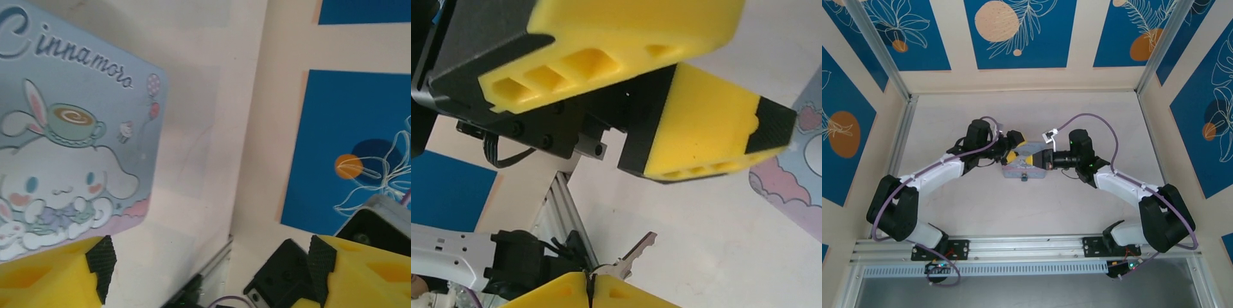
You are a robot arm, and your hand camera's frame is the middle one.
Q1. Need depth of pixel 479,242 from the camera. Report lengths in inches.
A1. About 16.2 in.

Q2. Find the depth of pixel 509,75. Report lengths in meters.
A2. It's roughly 0.074 m from the lens.

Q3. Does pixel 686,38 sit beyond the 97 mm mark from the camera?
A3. Nope

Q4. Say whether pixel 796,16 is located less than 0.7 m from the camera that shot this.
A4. Yep

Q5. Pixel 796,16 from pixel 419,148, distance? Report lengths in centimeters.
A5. They're about 33.7 cm apart.

